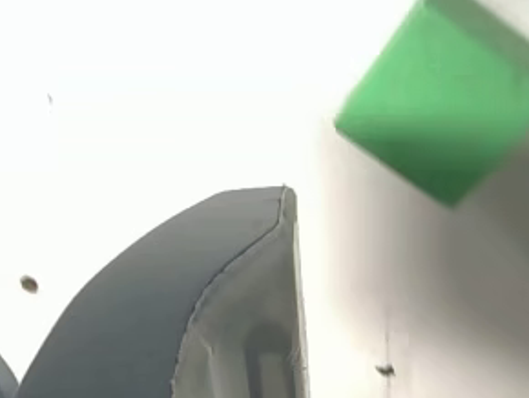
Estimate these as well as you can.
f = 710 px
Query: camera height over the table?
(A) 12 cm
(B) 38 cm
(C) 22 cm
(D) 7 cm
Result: (C) 22 cm
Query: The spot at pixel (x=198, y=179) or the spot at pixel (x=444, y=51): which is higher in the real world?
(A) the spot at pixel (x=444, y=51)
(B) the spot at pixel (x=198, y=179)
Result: (A) the spot at pixel (x=444, y=51)
